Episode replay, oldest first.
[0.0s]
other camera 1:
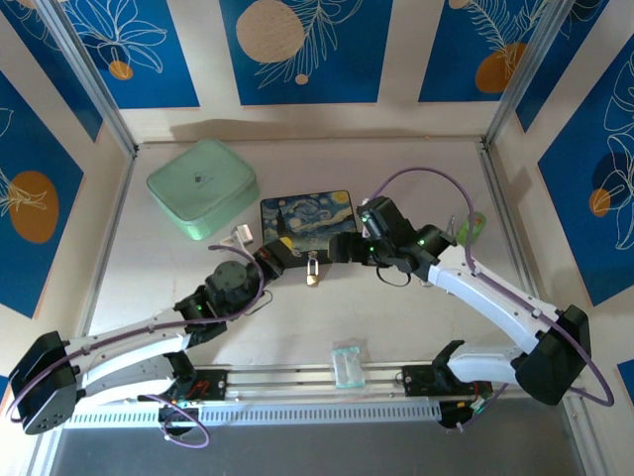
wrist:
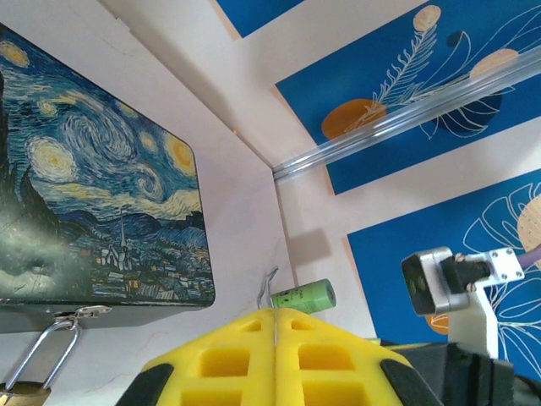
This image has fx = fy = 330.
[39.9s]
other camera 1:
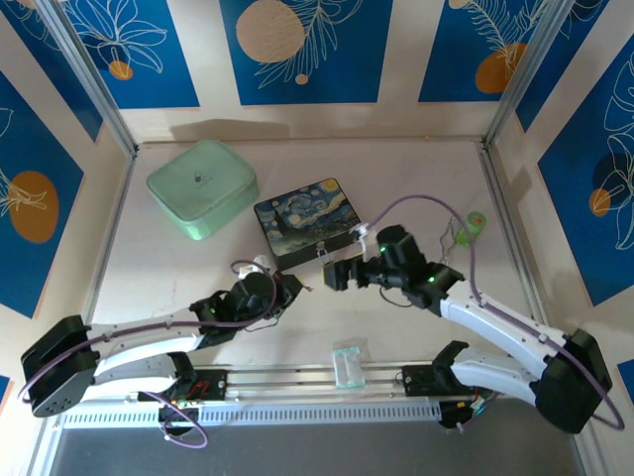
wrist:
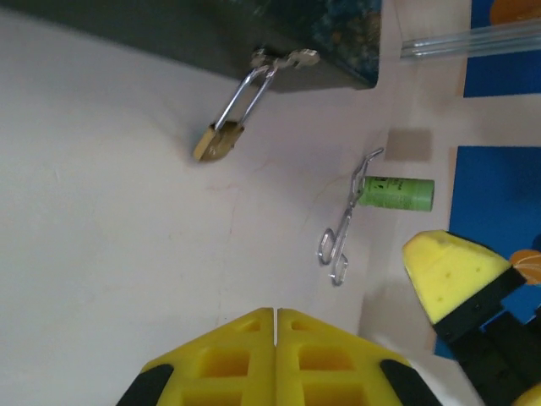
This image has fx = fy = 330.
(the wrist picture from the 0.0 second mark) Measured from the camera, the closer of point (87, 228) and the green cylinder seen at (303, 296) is point (87, 228).
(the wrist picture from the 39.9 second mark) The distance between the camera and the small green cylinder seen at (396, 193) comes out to 20.0 inches.
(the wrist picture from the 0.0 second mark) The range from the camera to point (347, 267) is 30.5 inches.
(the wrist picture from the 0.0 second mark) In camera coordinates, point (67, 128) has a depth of 8.8 inches.
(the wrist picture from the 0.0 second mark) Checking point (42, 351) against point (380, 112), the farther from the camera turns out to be point (380, 112).
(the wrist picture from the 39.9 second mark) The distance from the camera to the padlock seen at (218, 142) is 8.1 inches.
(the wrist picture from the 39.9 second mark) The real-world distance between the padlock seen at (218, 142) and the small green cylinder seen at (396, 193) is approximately 14.8 inches.
